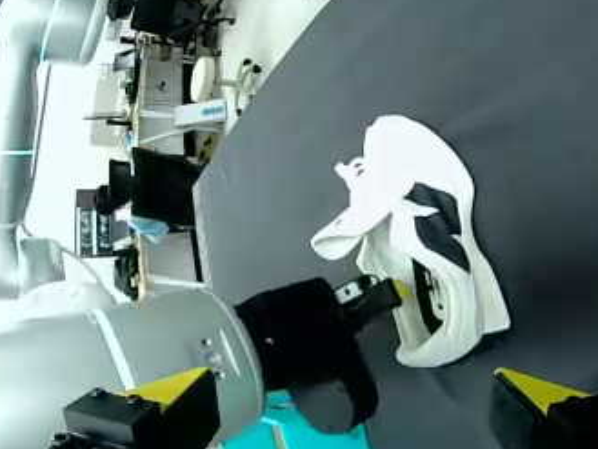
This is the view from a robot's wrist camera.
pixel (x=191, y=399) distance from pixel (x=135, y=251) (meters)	2.86
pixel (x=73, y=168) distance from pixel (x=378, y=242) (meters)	3.49
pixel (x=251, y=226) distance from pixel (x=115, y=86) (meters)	3.46
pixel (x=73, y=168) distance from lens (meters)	3.06
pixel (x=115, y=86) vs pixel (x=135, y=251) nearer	pixel (x=135, y=251)
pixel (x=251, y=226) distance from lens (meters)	0.86
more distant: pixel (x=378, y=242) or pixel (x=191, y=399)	pixel (x=378, y=242)
